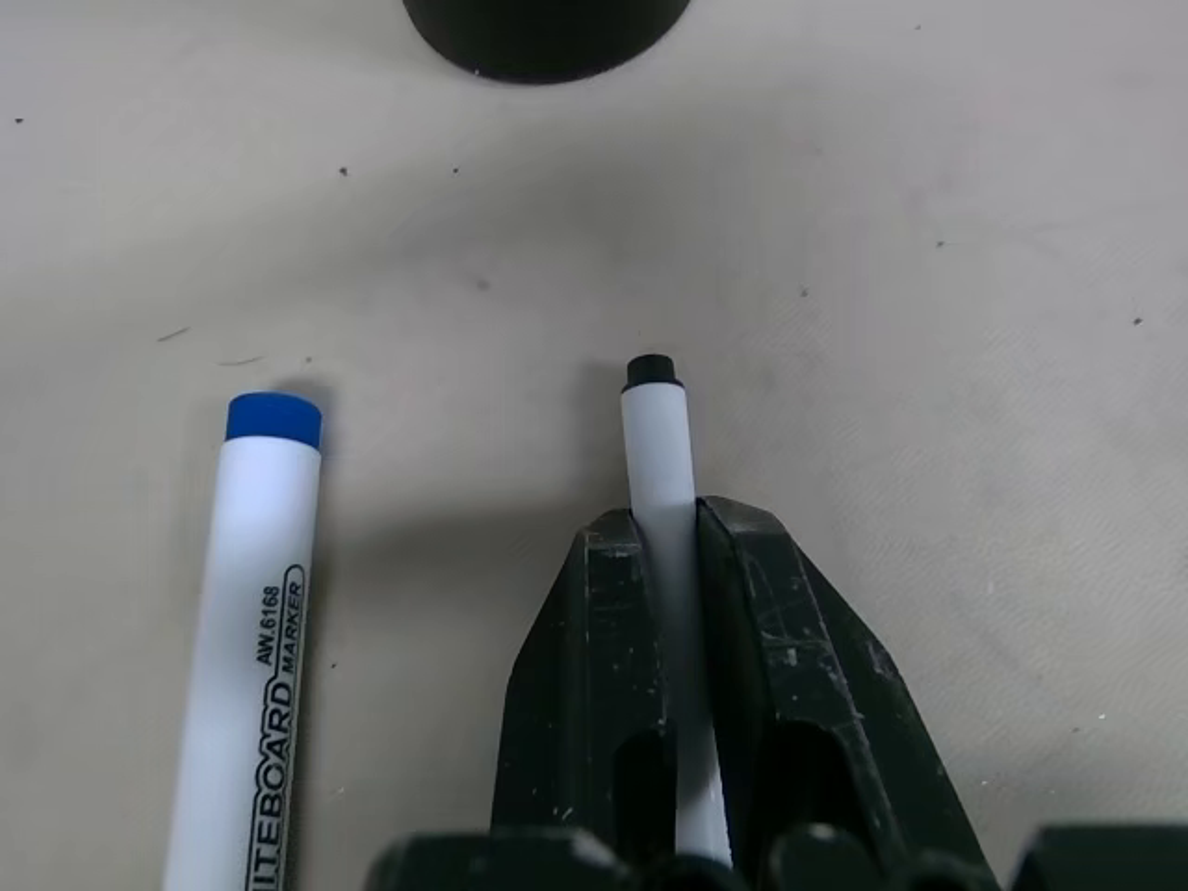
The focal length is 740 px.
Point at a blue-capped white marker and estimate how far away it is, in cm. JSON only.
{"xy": [251, 613], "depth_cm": 10.0}
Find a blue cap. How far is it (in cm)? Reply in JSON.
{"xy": [273, 418], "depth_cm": 10.8}
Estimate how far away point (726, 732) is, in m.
0.075
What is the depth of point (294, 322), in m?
0.124
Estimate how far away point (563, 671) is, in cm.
6.7
